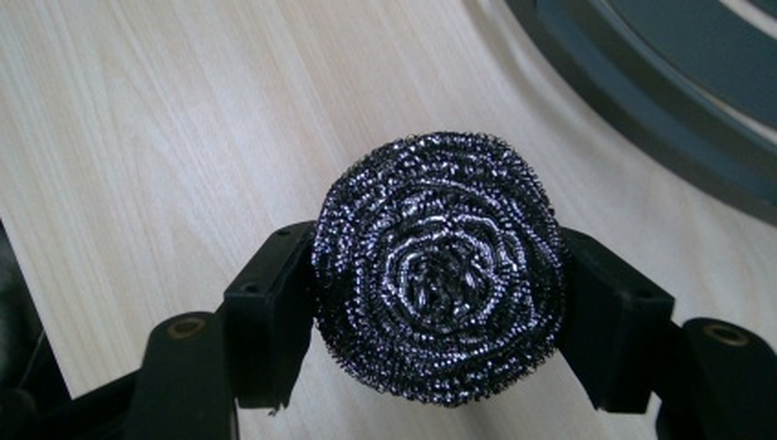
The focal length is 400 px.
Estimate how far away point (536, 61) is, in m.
0.162
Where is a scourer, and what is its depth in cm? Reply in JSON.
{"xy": [438, 244], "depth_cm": 6.5}
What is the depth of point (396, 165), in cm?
7.0
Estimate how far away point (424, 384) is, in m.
0.069
